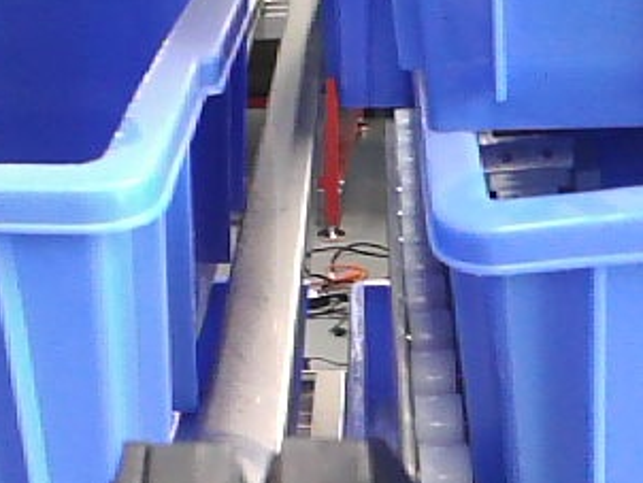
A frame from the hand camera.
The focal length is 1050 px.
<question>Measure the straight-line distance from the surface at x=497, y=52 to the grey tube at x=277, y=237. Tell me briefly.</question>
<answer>The estimated distance from the grey tube at x=277, y=237 to the surface at x=497, y=52 is 293 mm.</answer>
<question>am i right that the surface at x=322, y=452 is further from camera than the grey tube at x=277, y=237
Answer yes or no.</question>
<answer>No.</answer>
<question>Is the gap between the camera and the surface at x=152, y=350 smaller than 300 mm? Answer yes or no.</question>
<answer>No.</answer>
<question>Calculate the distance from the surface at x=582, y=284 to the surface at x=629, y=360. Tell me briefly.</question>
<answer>The straight-line distance between the surface at x=582, y=284 and the surface at x=629, y=360 is 33 mm.</answer>
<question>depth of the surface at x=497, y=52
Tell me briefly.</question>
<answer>The surface at x=497, y=52 lies at roughly 338 mm from the camera.</answer>
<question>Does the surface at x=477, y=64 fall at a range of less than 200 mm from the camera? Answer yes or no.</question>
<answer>No.</answer>
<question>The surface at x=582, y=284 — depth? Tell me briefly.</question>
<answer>In camera coordinates, the surface at x=582, y=284 has a depth of 317 mm.</answer>
